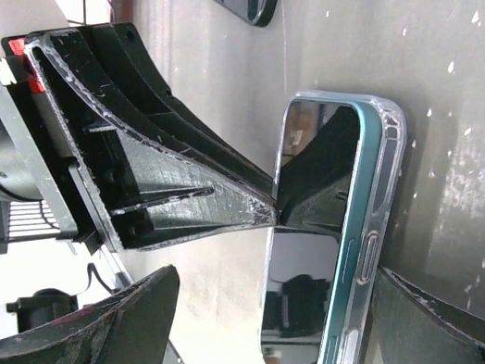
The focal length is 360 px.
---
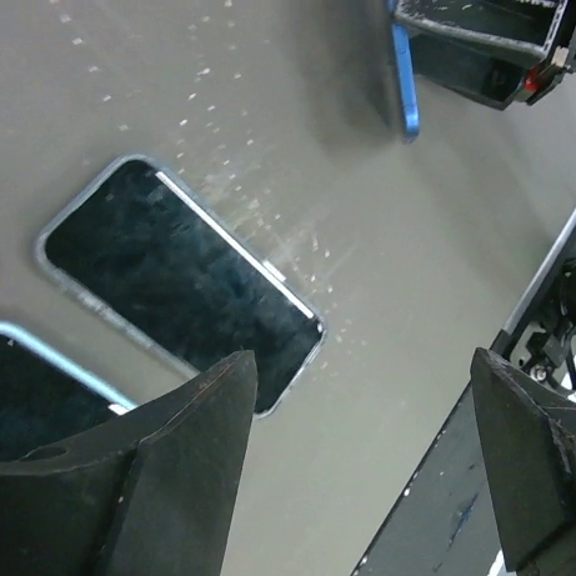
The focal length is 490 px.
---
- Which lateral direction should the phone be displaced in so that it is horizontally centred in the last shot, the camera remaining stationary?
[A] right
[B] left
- [A]
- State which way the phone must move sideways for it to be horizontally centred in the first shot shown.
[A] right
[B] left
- [B]
